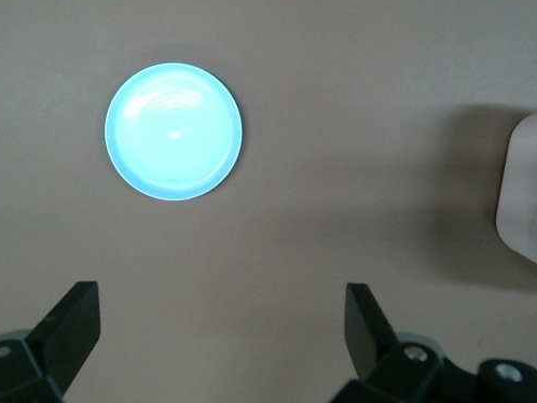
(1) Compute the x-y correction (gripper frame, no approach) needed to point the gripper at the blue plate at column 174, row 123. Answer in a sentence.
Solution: It's 9.2 cm left and 6.1 cm up in the gripper's frame.
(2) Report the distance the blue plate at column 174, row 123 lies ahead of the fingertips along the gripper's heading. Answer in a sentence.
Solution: I'd say 41.7 cm.
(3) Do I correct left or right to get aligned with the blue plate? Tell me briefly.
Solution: Confirmed: left.
